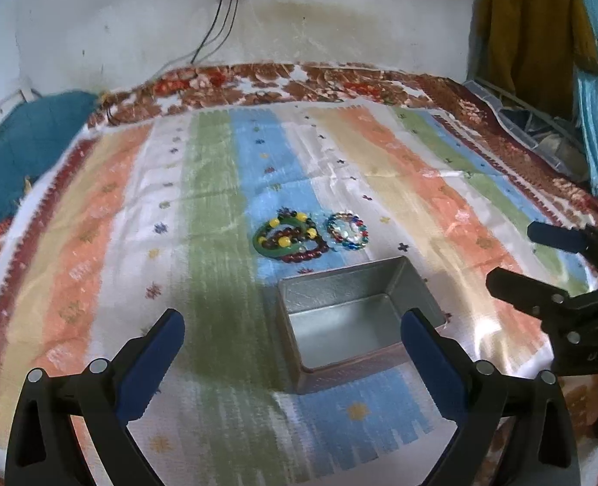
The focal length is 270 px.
the metal tin at pixel (x=353, y=320) or point (x=153, y=407) farther away = The metal tin at pixel (x=353, y=320)
additional distance point (x=453, y=184) beyond point (x=387, y=229) = 12 cm
point (x=338, y=395) camera depth = 22 cm
further back: point (x=444, y=174) or point (x=311, y=104) = Point (x=311, y=104)
camera range to point (x=127, y=253) = 31 cm
Euclidean point (x=153, y=407)–the metal tin at pixel (x=353, y=320) = 23 cm
